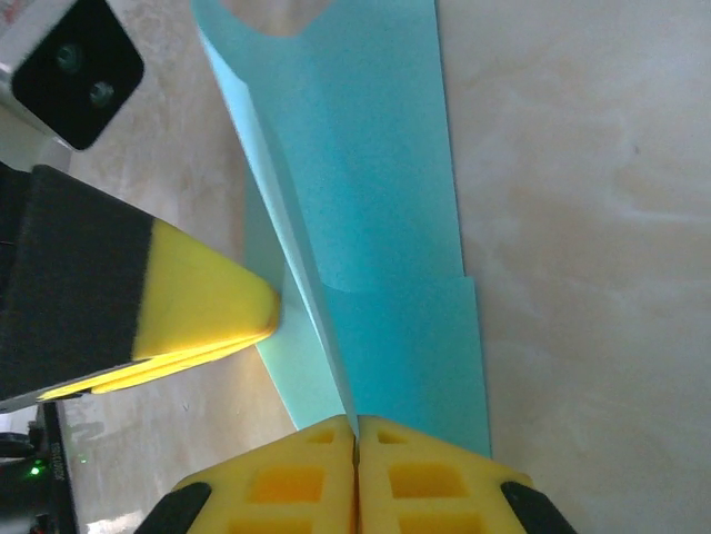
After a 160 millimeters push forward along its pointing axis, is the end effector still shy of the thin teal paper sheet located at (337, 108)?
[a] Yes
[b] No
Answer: b
